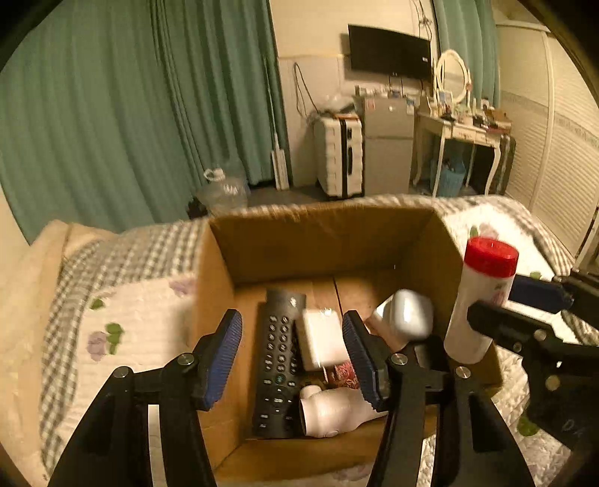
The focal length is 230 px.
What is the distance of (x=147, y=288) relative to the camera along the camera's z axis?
27.0 cm

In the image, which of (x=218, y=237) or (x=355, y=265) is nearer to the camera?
(x=218, y=237)

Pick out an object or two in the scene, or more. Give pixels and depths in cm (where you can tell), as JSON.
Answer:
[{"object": "white USB charger", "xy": [322, 339], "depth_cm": 19.9}, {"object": "white bottle", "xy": [333, 412], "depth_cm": 14.8}, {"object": "red cap", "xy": [491, 257]}, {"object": "grey case", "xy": [408, 318], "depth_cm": 19.2}, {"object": "black remote", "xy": [277, 359], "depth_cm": 19.7}, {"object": "cardboard box", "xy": [322, 239], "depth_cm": 21.7}]

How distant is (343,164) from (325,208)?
1.465 m

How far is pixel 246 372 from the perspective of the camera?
205 mm

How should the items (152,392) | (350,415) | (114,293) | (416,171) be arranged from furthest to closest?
(416,171)
(114,293)
(350,415)
(152,392)

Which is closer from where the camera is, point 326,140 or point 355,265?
point 355,265

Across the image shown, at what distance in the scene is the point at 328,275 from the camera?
0.270 meters

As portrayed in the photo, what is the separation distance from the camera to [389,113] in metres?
1.251

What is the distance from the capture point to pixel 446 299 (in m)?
0.182

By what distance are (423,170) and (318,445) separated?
2.196m

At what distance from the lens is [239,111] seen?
159.5 cm

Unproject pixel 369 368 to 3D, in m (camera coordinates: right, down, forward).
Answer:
(0.029, 0.042, 0.075)

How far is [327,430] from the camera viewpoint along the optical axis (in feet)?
0.459

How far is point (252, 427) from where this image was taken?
16.1 centimetres

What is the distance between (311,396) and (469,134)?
1.980 m

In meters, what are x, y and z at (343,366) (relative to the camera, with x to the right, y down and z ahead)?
(0.048, 0.102, 0.190)

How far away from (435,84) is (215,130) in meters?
1.945
